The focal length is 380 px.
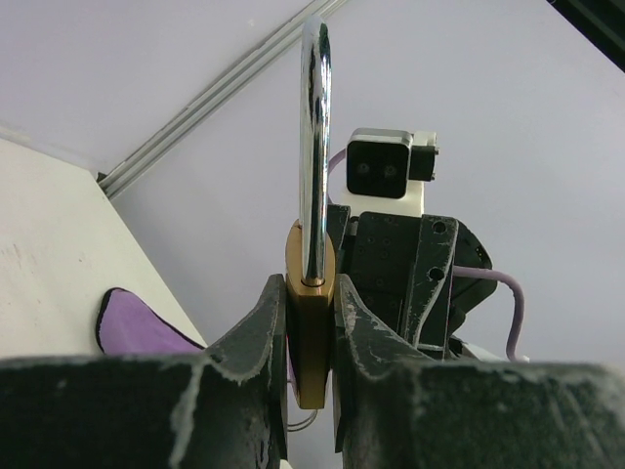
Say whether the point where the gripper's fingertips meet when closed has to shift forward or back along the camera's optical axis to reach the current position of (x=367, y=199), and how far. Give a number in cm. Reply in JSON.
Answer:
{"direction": "forward", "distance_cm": 11.5}

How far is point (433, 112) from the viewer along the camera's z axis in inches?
29.49

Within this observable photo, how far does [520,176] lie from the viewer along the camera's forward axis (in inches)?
28.00

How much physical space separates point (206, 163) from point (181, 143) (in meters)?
0.077

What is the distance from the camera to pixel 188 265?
78.4 centimetres

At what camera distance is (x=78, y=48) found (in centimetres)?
55.5

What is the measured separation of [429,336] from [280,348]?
147 millimetres

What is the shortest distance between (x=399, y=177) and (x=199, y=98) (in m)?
0.678

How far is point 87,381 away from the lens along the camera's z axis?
33 mm

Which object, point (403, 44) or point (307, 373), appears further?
point (403, 44)

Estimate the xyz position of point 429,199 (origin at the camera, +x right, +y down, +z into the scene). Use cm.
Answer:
(21.3, -6.5, 73.2)

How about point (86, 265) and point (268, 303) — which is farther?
point (86, 265)

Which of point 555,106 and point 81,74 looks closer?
point 81,74

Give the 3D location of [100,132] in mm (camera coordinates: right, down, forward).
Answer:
(-412, -191, 713)

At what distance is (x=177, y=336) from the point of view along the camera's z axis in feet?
2.006

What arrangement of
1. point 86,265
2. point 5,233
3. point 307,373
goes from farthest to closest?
point 86,265
point 5,233
point 307,373

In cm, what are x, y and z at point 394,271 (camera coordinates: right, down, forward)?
(4.6, 2.3, 23.3)

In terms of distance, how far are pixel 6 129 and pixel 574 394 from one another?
0.767 m

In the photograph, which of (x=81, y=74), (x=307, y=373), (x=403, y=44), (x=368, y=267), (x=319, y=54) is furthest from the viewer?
(x=403, y=44)

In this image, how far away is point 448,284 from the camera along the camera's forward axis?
0.217 metres

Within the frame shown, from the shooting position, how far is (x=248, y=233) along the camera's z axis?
774 mm

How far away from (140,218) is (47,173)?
0.687 ft

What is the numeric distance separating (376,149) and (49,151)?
0.668 metres

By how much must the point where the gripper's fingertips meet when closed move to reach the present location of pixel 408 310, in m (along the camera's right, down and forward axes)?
(0.047, 0.018, 0.038)

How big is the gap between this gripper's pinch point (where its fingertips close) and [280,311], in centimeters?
4.4

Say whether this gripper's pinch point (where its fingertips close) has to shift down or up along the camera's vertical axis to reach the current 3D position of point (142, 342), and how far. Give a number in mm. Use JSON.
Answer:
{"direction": "down", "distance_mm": 128}

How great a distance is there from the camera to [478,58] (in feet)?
2.457
